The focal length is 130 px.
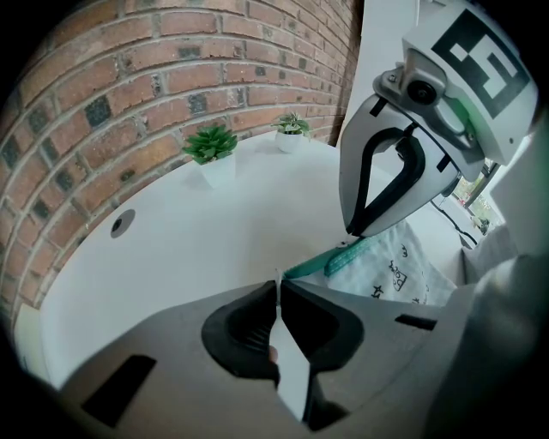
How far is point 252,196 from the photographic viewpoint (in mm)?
180

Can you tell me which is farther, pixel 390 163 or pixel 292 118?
pixel 390 163

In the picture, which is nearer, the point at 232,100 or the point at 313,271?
the point at 313,271

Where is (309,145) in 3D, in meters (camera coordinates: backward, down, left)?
(-0.309, -0.192, -0.087)

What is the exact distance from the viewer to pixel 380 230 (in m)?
0.093

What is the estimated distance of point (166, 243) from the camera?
0.127 m

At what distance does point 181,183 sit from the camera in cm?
20.0

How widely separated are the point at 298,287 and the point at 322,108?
0.751 meters

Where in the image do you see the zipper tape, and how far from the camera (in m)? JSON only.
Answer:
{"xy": [301, 267], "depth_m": 0.106}

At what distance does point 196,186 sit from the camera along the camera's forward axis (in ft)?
0.635

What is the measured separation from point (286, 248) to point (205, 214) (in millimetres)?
112

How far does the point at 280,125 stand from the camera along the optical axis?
8.87 inches

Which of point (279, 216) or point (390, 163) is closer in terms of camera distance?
point (279, 216)

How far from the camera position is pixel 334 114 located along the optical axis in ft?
2.043

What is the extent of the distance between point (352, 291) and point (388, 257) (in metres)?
0.049

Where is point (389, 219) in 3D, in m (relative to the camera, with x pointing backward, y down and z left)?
(-0.085, 0.001, -0.092)

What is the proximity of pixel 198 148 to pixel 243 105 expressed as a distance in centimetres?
23.1

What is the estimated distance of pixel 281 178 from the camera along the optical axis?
0.209m
